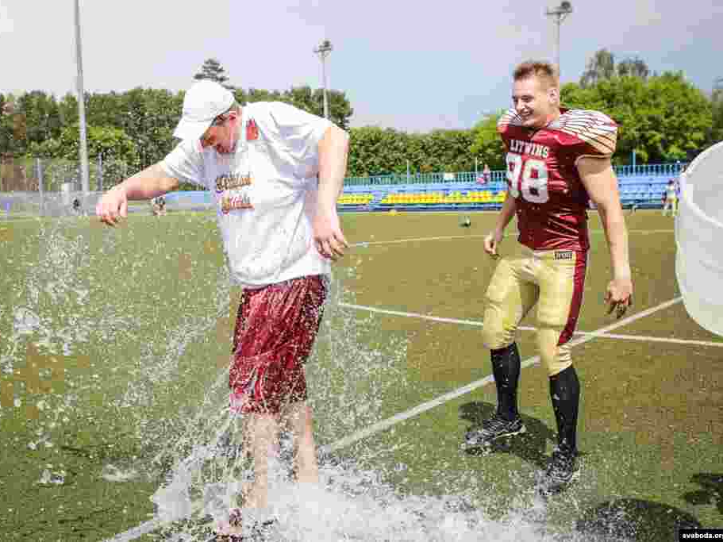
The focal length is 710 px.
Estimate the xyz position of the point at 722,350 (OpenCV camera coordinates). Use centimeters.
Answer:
(306, 67, 605)

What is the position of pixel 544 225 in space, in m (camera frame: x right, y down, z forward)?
(0.98, -0.24, 3.83)

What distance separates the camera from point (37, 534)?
10.1ft

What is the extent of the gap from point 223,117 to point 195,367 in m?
3.31

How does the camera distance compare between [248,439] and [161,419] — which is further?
[161,419]

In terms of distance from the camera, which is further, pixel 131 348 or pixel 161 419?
pixel 131 348

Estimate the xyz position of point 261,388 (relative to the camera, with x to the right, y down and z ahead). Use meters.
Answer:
(-0.43, 0.51, 3.08)

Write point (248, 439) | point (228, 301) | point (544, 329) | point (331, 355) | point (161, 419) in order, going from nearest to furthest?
point (248, 439), point (544, 329), point (161, 419), point (331, 355), point (228, 301)

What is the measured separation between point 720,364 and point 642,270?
216 inches

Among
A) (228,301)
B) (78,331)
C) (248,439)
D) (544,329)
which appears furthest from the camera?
(228,301)

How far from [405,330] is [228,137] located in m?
4.32

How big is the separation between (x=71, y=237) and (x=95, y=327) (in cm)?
1402

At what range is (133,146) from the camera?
77696 millimetres

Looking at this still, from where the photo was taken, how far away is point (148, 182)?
3.49 meters

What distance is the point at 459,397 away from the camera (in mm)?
4954

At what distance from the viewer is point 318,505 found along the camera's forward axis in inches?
127

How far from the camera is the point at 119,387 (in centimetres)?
532

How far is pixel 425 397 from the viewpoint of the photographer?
494 centimetres

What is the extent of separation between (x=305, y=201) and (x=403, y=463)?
1.54 m

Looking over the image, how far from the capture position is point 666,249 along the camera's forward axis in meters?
13.6

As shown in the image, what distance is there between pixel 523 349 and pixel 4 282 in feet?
28.6

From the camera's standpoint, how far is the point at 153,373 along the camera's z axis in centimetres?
573

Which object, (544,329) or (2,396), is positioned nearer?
(544,329)
